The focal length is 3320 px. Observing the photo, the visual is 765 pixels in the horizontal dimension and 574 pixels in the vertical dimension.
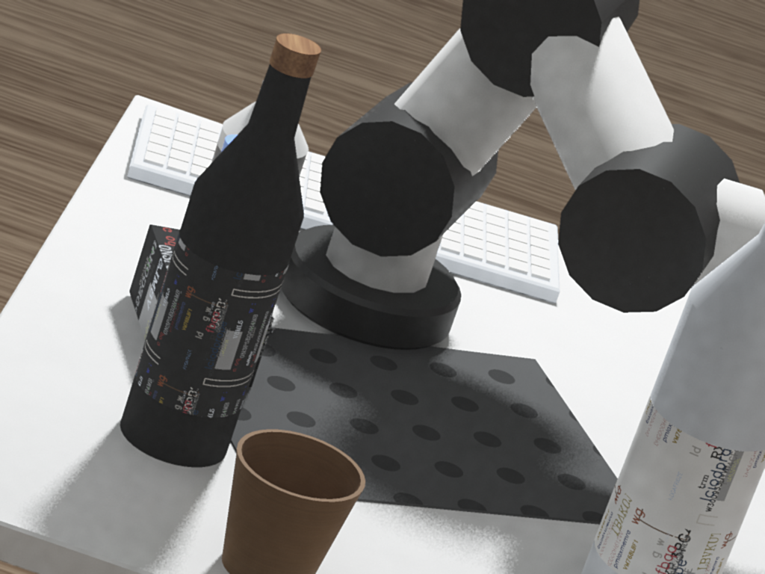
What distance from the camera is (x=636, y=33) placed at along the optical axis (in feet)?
19.276

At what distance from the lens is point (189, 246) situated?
7.169ft

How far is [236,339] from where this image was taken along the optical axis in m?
2.202

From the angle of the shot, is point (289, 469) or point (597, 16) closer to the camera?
point (289, 469)

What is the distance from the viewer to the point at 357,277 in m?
2.497

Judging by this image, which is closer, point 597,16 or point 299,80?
point 299,80

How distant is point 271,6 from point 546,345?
2910 millimetres

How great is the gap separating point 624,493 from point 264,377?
31.8cm

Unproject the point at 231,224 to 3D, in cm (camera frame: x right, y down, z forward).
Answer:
(-9.8, -4.1, 216.3)

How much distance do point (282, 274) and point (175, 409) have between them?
4.60 inches

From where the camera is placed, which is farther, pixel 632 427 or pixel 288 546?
pixel 632 427

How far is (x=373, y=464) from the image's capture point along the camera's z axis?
2.320 m

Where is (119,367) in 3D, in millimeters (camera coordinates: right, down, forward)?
(-185, 57, 2339)

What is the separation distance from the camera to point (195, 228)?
2179 mm

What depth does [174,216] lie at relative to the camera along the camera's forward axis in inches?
102.11

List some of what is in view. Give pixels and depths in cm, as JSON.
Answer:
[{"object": "cup", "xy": [287, 502], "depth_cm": 208.2}]

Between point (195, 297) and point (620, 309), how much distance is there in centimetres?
31.2

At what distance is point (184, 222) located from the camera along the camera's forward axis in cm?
219.3
